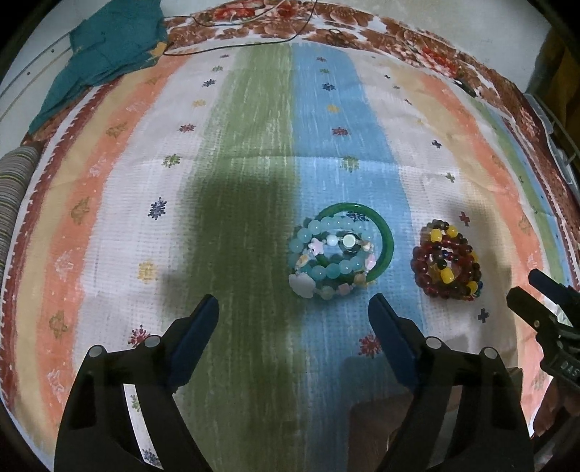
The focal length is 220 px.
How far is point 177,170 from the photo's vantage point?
7.73 inches

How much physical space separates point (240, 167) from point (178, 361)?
0.600 feet

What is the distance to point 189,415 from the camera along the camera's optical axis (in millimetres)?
112

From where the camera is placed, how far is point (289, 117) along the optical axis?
244mm

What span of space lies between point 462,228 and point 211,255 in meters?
0.261

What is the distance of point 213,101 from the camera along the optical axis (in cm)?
24.8

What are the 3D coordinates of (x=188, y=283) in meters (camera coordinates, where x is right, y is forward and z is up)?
(-0.082, 0.157, -0.034)

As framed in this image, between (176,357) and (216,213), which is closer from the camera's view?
(176,357)

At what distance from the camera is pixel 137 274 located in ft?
0.504

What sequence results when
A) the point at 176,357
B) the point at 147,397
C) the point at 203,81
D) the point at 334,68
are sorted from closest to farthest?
the point at 147,397 → the point at 176,357 → the point at 203,81 → the point at 334,68

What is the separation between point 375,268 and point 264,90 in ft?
0.905

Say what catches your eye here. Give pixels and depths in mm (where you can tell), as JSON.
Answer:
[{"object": "teal garment", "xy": [105, 54]}, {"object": "striped cloth", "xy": [253, 145], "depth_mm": 220}, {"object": "striped roll", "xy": [14, 203]}, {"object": "green bangle", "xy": [386, 239]}]

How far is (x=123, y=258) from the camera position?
15.7 centimetres

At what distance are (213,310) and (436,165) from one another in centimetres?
29.0

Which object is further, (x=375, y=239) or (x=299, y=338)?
(x=375, y=239)

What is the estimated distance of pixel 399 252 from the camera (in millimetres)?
187

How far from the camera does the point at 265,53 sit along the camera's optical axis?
32.3 centimetres

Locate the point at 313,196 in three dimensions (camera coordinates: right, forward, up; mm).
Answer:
(18, 202, 40)
